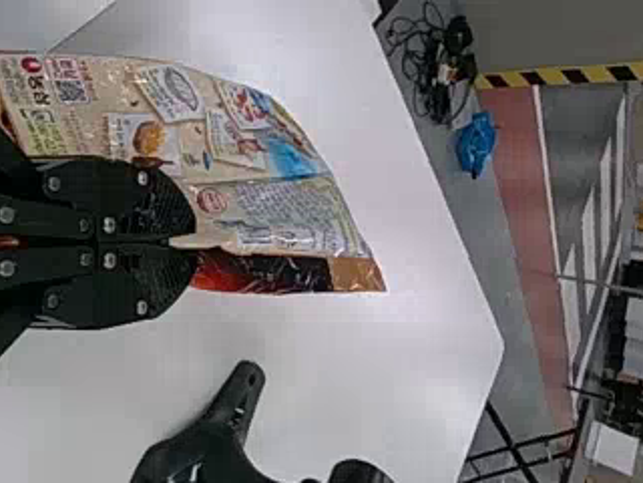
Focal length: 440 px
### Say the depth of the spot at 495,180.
282.8 centimetres

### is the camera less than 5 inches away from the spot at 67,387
no

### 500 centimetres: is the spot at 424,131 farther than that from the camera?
no

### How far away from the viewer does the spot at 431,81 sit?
196.5 centimetres

